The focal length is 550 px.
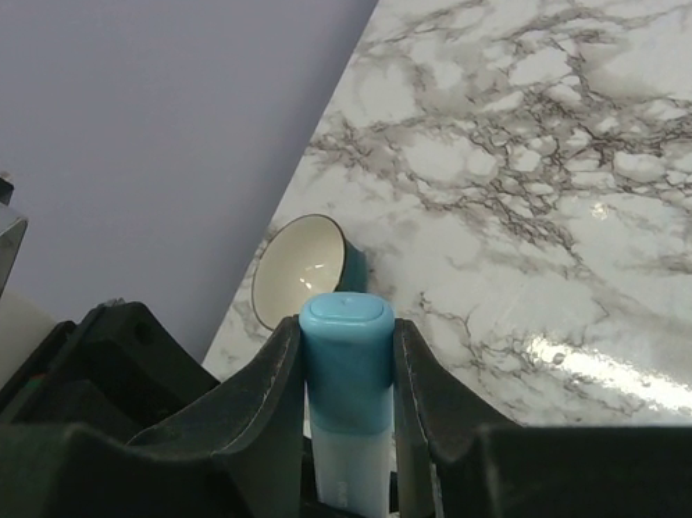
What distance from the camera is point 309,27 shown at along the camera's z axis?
0.67 m

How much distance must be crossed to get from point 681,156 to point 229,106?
460 mm

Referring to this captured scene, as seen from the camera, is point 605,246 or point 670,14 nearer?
point 605,246

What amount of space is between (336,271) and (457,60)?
26.0 cm

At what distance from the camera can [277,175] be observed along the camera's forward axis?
2.256ft

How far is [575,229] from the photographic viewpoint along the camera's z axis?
41.0 cm

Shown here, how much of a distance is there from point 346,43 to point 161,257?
0.36 metres

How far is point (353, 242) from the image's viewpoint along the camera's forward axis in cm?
55.5

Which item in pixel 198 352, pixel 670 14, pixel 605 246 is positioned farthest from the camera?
pixel 198 352

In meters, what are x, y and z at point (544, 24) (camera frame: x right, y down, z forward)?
(0.187, -0.222, 0.506)

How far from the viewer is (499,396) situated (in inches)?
15.73

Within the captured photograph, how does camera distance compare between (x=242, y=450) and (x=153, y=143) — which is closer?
(x=242, y=450)

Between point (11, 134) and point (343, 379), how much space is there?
1.597 feet

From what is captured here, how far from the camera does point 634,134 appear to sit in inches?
16.10

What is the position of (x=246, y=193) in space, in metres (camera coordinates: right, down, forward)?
(-0.120, -0.079, 0.667)

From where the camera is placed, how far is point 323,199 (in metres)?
0.61

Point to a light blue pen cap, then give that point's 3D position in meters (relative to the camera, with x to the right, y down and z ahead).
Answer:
[346, 345], at (0.000, 0.021, 0.131)

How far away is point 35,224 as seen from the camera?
52.6 centimetres
